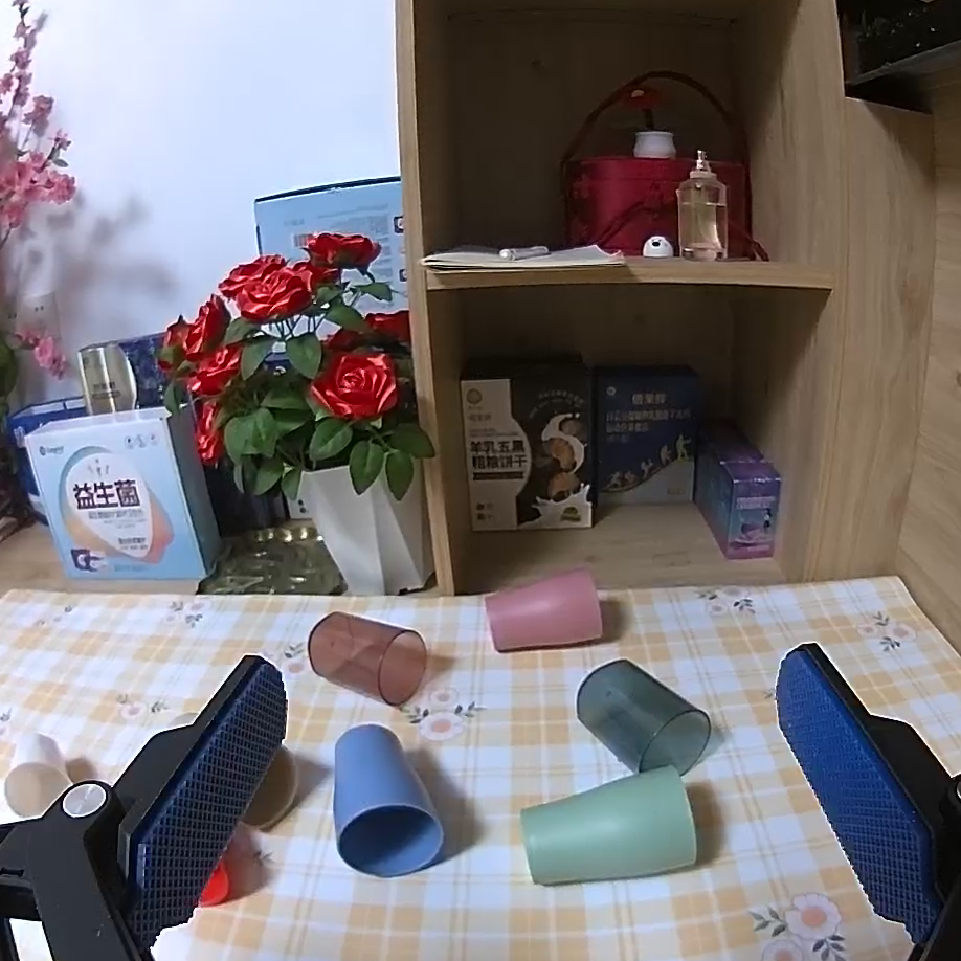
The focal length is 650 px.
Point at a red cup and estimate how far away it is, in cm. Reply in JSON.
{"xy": [550, 613], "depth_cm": 60.8}
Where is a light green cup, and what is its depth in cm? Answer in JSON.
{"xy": [631, 826], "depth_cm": 35.5}
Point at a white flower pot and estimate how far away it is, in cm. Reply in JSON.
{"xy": [376, 537], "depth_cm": 71.8}
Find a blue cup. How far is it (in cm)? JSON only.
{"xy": [387, 826], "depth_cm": 41.5}
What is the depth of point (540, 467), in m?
0.890
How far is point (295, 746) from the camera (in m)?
0.503
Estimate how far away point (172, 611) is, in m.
0.703
